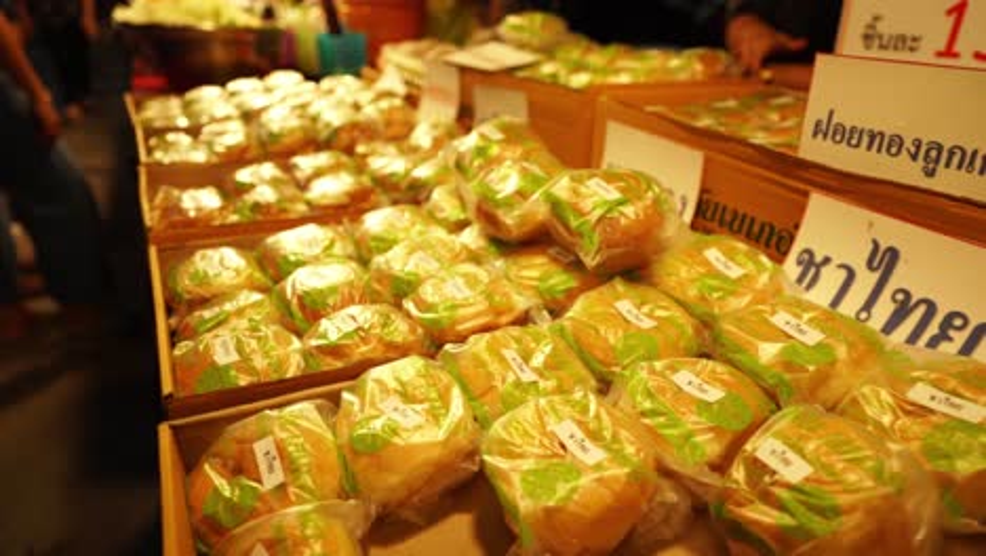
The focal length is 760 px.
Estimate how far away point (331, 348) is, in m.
0.528
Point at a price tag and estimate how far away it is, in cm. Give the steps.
Position in the image: (656, 163)
Edge pixels: (607, 131), (700, 190)
Apparent size = sqrt((700 - 607)**2 + (190 - 131)**2) = 110 px
Actual size ~ 10.2 cm
Depth = focal length * actual size / apparent size = 760 * 10.2 / 110 = 70.5 cm
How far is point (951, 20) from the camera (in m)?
0.529
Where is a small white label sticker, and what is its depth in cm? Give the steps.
Position in the image: (782, 460)
Edge pixels: (761, 445), (807, 474)
Apparent size = sqrt((807 - 761)**2 + (474 - 445)**2) = 54 px
Actual size ~ 2.9 cm
Depth = focal length * actual size / apparent size = 760 * 2.9 / 54 = 40.8 cm
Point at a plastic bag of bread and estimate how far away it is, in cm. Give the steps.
Position in the image: (799, 350)
Edge pixels: (713, 333), (881, 365)
Apparent size = sqrt((881 - 713)**2 + (365 - 333)**2) = 171 px
Actual size ~ 10.5 cm
Depth = focal length * actual size / apparent size = 760 * 10.5 / 171 = 46.7 cm
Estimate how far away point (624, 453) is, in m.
0.418
